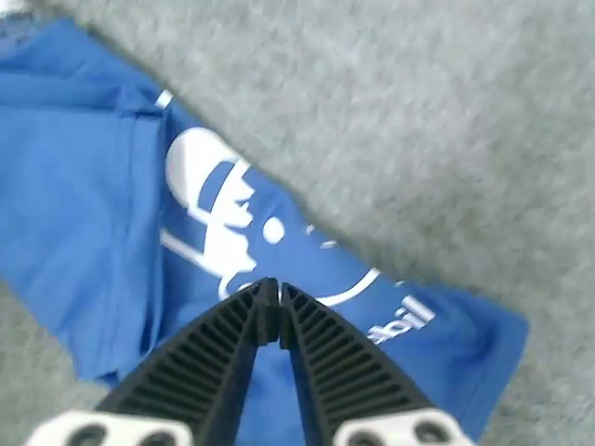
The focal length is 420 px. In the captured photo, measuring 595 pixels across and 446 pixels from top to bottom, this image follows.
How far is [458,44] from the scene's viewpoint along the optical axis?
21.1 centimetres

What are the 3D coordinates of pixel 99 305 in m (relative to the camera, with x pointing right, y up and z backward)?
(-0.098, -0.039, -0.199)

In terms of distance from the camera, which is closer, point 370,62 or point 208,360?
point 208,360

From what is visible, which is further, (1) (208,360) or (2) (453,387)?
(2) (453,387)

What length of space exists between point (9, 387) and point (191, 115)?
16.5 cm

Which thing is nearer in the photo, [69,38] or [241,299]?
[241,299]

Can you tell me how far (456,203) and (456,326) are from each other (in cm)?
6.3

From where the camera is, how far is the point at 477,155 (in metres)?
0.22

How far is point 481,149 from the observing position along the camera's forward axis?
0.22 metres

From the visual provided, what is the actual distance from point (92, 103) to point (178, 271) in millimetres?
87

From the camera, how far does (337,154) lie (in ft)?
0.69

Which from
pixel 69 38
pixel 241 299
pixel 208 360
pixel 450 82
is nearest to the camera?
pixel 208 360

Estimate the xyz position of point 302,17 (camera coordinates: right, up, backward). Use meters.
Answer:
(-0.002, 0.099, -0.202)

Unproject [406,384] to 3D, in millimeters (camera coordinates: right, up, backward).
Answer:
(21, -33, -87)

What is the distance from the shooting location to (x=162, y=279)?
7.99 inches

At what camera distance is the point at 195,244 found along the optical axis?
209 millimetres

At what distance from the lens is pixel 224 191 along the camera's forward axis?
0.671 feet

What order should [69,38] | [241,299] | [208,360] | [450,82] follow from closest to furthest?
1. [208,360]
2. [241,299]
3. [69,38]
4. [450,82]

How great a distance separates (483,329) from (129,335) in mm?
175

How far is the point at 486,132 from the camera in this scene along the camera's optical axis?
0.22 meters

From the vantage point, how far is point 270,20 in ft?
0.66

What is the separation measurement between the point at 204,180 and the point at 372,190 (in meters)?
0.08

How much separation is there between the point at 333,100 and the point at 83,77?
0.378ft
